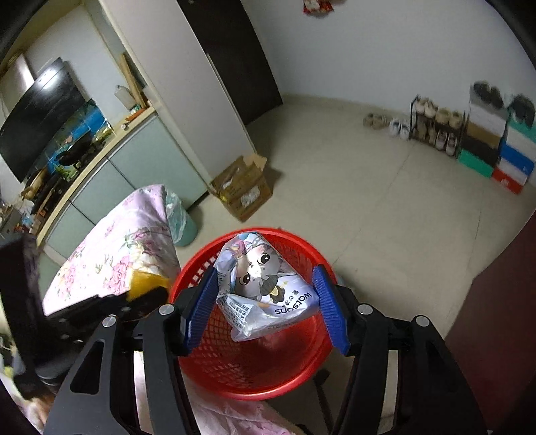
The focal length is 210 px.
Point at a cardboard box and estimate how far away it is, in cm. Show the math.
Location: (243, 189)
Opposite edges: (224, 205), (264, 167)
Size in pixels = √((264 − 224)² + (205 − 167)²) = 55 px
Physical size ≈ 30.3 cm
Distance = focal length × physical size ÷ size in pixels = 210 × 30.3 ÷ 55 = 115.7 cm
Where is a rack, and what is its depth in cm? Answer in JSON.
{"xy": [415, 116], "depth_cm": 99.4}
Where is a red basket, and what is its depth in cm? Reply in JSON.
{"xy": [246, 379], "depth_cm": 19.3}
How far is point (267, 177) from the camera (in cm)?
138.0
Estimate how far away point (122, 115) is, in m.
1.177
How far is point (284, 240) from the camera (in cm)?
24.3
